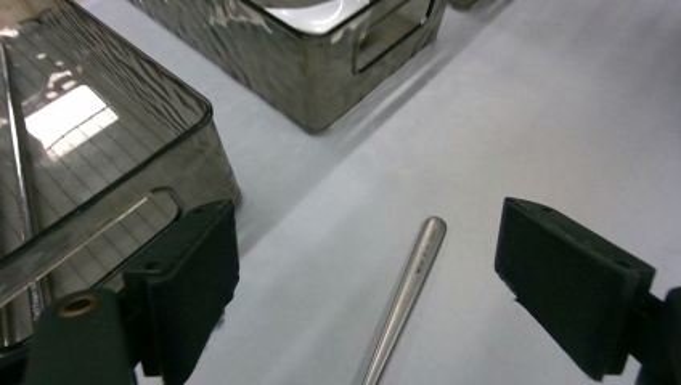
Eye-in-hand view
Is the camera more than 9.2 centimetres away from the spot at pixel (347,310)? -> Yes.
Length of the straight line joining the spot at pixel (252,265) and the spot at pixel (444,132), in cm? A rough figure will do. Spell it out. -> Fifteen centimetres.
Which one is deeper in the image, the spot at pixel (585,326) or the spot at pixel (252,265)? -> The spot at pixel (252,265).
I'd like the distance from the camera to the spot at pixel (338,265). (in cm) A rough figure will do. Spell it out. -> Nineteen centimetres.
